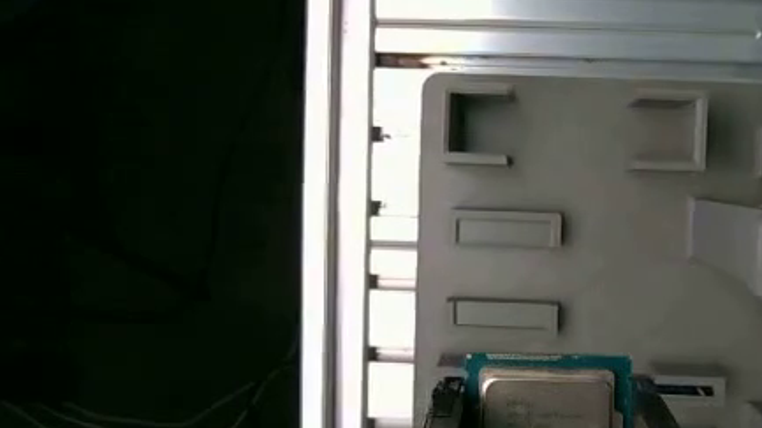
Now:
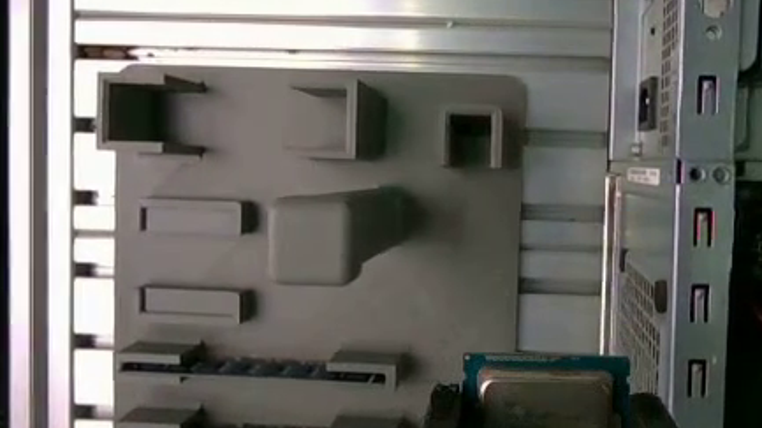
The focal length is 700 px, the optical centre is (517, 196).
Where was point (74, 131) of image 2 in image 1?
[372, 140]
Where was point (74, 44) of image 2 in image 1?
[373, 53]
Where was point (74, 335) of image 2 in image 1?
[368, 348]
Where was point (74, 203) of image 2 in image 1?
[370, 213]
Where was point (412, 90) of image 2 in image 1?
[726, 101]
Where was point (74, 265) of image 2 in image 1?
[369, 276]
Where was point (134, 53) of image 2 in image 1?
[427, 61]
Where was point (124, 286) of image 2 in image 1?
[426, 298]
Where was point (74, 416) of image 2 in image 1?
out of view
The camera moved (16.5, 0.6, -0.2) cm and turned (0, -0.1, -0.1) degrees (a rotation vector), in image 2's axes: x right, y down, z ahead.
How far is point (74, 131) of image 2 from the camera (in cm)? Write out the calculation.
Match in image 1: (372, 140)
Lens distortion: small
Corrected for the turn = (372, 140) rotated by (0, 0.1, 0.1) degrees = (373, 140)
Disparity in x = 373 - 74 = 299 px
Pixels from centre = 373 - 517 = -144 px
Depth = (focal length * move right - pixels from centre * move ahead) / disparity = (700 * 16.5 - (-144) * (-0.2)) / 299 = (11550 - 28.8) / 299 = 11521.2 / 299 = 38.5 cm
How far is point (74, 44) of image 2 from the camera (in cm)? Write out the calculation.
Match in image 1: (373, 53)
Lens distortion: small
Corrected for the turn = (373, 53) rotated by (0, 0.1, 0.1) degrees = (375, 53)
Disparity in x = 375 - 74 = 301 px
Pixels from centre = 375 - 517 = -142 px
Depth = (focal length * move right - pixels from centre * move ahead) / disparity = (700 * 16.5 - (-142) * (-0.2)) / 301 = (11550 - 28.4) / 301 = 11521.6 / 301 = 38.3 cm
